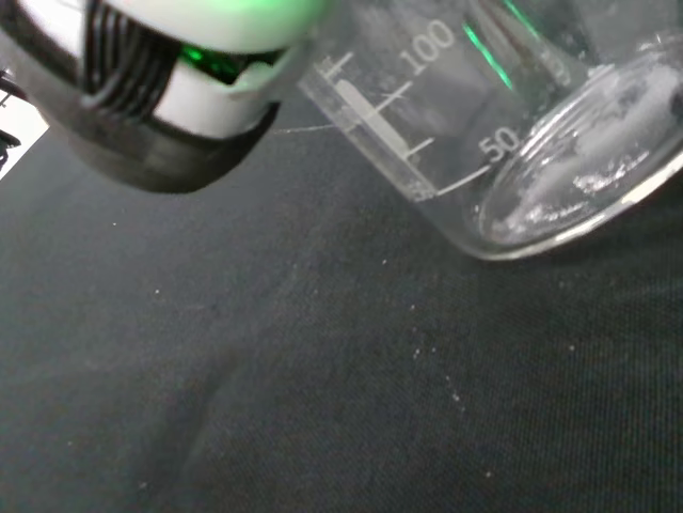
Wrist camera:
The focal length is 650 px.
<question>Please report how much more distance separates the camera from pixel column 5, row 348 than from pixel column 326, row 447.</question>
<answer>149 millimetres</answer>
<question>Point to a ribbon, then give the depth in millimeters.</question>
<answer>Not in frame</answer>
<question>How far is the cloth seen at column 320, row 405 away from pixel column 458, row 265?</question>
<answer>41 millimetres</answer>
